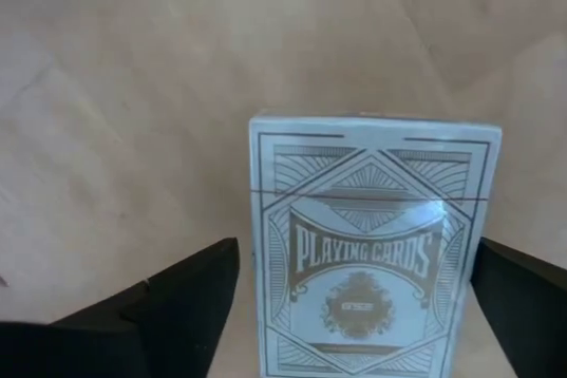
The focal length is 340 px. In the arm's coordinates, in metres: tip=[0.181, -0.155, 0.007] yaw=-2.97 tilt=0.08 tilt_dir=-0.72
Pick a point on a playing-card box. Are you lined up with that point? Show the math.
Playing-card box: at (372, 248)
Where the gripper would land: (351, 250)
Error right in the image ≈ 0.004 m
Error up in the image ≈ 0.010 m
Image right, in the arm's axes = (cos(yaw), sin(yaw)) = (cos(-2.97), sin(-2.97)) = (-0.985, -0.171)
Image up, in the arm's axes = (-sin(yaw), cos(yaw)) = (0.171, -0.985)
Move = error right * image right + error up * image up = 0.004 * (-0.985, -0.171) + 0.010 * (0.171, -0.985) = (-0.002, -0.011) m
New position = tip + move = (0.181, -0.155) + (-0.002, -0.011) = (0.179, -0.166) m
Distance to move = sqrt((-0.002)^2 + (-0.011)^2) = 0.011 m
Lined up (within 0.02 m)? 0.011 < 0.02, so yes
